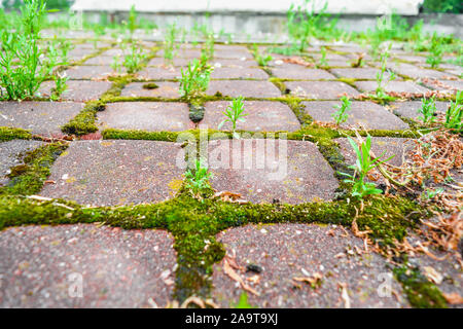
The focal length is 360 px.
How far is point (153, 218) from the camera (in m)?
0.216
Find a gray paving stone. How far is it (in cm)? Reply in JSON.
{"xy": [303, 263], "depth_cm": 19.5}
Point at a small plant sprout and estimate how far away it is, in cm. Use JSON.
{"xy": [363, 169], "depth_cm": 23.5}
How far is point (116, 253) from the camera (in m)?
0.194
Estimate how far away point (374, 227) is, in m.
0.217
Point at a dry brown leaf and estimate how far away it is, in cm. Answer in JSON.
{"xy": [237, 277], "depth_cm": 18.5}
